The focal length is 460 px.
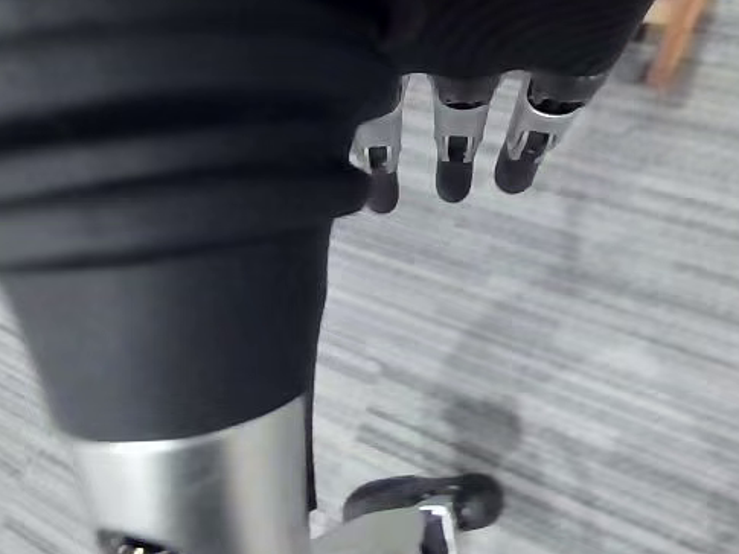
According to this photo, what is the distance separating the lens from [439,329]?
607 mm

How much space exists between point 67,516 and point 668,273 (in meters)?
0.900

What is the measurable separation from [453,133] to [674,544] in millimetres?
572

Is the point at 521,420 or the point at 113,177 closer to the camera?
the point at 113,177

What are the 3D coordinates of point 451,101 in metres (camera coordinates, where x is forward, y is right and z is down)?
(0.122, 0.022, -0.047)

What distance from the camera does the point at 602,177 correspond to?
1.993 feet

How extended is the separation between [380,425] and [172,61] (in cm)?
59.0

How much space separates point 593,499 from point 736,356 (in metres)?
0.239

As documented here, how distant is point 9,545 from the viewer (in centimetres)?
72.1

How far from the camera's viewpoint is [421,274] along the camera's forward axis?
0.635 m

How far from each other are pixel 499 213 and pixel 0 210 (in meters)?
0.630

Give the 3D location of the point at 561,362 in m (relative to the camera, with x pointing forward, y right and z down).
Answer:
(0.560, 0.241, 0.108)

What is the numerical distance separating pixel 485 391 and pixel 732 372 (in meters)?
0.288

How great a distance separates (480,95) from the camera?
121mm

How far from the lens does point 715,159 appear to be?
22.62 inches

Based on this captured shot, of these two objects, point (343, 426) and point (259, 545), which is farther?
point (343, 426)

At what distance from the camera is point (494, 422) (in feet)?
1.845

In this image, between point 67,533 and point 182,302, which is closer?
point 182,302

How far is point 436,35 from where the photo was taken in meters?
0.069

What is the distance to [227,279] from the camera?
0.175ft

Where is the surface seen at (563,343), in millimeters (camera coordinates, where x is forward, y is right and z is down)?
(566, 245, 84)
